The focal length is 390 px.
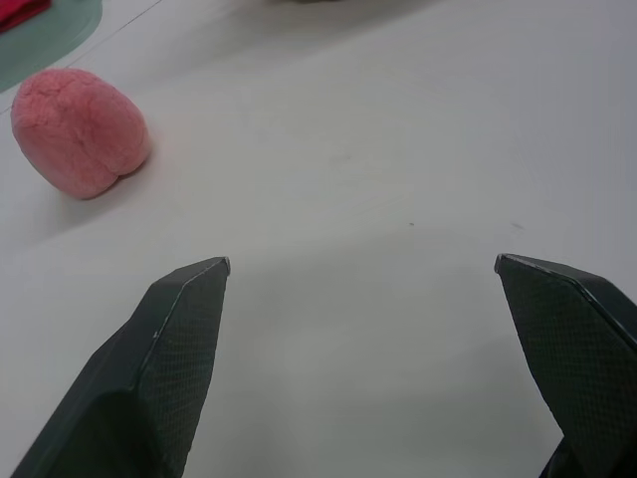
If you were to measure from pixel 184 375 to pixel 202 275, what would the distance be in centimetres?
2.2

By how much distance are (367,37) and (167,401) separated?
0.225 m

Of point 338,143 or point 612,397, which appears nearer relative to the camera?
point 612,397

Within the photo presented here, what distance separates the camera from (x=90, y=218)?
0.217 m

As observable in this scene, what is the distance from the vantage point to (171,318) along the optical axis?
67 mm

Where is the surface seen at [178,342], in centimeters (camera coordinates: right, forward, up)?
(-2.5, 6.9, -1.8)

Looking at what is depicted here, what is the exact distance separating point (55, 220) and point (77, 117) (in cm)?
7.0

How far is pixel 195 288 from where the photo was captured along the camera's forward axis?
7.9 centimetres

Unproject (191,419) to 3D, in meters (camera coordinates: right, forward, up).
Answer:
(-0.024, 0.073, -0.034)

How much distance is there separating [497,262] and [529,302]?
0.060 feet

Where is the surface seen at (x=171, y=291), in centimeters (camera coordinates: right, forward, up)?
(-2.7, 7.2, -0.9)

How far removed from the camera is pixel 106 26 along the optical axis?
14.29 inches

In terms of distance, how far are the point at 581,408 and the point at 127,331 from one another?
80 millimetres

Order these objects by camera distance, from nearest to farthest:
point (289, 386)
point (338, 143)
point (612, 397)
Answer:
point (612, 397)
point (289, 386)
point (338, 143)

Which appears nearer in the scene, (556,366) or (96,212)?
(556,366)

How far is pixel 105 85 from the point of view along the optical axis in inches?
7.65

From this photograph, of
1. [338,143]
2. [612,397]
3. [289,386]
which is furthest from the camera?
[338,143]

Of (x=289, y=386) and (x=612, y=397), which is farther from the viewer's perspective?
(x=289, y=386)

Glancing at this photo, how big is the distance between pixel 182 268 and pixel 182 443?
3.6 centimetres

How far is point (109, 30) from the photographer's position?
0.357m

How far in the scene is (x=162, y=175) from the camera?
8.60 inches

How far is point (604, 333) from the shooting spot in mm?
64

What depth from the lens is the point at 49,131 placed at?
0.184m
